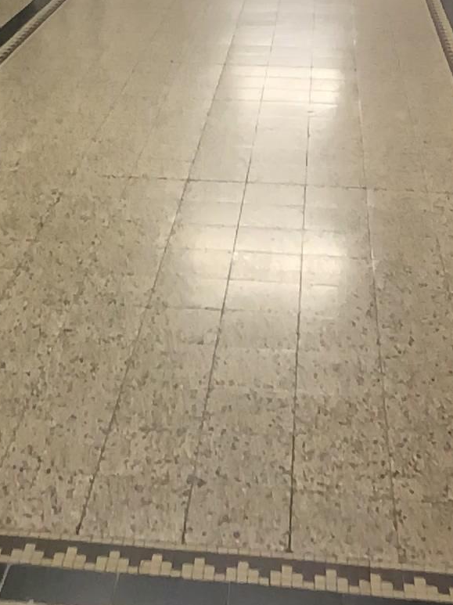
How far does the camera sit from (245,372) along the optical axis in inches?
118

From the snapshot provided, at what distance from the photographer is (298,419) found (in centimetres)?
282

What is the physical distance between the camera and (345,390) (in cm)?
294

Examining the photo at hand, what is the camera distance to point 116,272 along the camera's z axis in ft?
11.5

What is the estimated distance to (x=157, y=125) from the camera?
15.3 ft

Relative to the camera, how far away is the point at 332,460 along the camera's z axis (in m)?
2.68

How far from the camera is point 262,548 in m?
2.40

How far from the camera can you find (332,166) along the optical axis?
431 centimetres

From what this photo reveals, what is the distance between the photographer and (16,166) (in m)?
4.25
